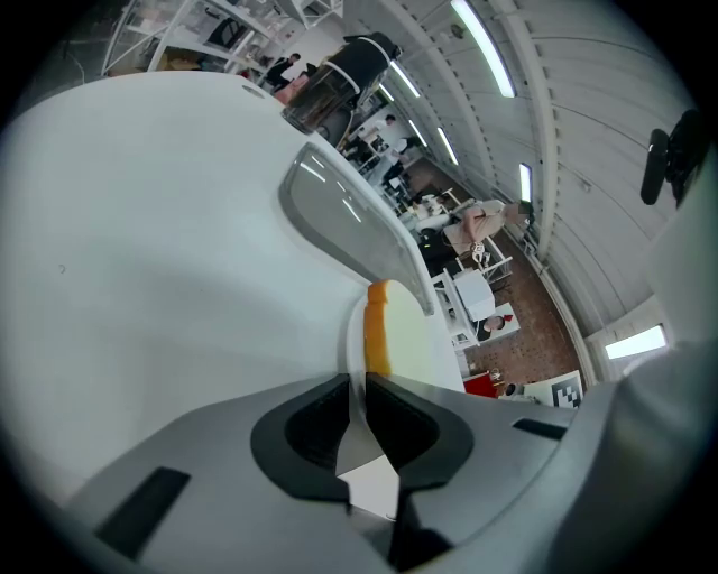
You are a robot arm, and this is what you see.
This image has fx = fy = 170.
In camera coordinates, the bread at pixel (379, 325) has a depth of 0.125m.
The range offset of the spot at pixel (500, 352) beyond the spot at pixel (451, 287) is 1.343m.
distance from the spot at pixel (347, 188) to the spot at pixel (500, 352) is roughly 4.006m
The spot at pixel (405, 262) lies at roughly 0.384m from the camera.
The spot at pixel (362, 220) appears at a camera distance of 0.292m.
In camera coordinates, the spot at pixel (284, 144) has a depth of 0.194m.
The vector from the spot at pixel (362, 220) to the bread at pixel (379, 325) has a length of 0.224m.
